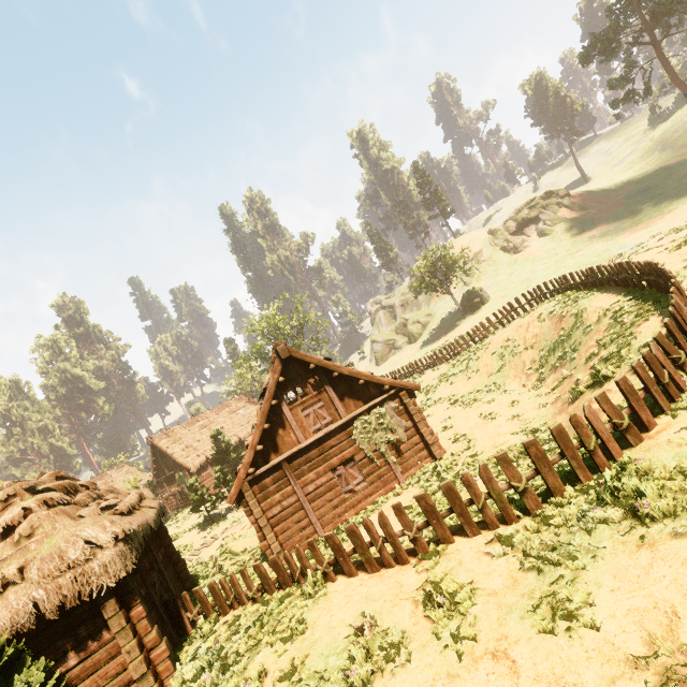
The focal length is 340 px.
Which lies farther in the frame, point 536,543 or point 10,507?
point 10,507

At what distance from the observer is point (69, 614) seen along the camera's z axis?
8031 millimetres

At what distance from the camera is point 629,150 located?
6500cm

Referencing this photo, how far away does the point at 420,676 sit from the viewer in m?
4.88

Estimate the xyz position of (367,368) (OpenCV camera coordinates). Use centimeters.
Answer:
(476, 498, 6775)

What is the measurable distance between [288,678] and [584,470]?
22.1ft

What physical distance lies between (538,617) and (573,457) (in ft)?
10.7

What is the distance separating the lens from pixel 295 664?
6.30 metres

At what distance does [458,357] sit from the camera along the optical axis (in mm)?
27094

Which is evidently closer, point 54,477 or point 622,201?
point 54,477

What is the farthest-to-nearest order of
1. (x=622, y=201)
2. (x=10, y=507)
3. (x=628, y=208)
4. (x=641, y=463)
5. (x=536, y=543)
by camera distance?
(x=622, y=201)
(x=628, y=208)
(x=10, y=507)
(x=641, y=463)
(x=536, y=543)

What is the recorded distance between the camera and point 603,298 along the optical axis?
15641 millimetres

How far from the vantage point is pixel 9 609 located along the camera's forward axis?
726 cm

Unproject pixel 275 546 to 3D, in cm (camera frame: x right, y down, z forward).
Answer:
(-264, 789, 1333)

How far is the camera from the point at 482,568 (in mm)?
6176

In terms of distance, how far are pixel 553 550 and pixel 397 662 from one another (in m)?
3.07

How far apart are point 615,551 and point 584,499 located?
4.67 feet

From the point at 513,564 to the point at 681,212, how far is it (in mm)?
40714

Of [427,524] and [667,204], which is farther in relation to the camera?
[667,204]

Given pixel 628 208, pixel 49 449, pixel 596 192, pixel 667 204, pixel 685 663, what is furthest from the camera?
pixel 49 449

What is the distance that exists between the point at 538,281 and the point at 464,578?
3990 cm

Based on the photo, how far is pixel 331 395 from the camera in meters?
15.3

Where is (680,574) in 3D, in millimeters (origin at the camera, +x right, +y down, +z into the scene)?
(4202, 2888, 4289)
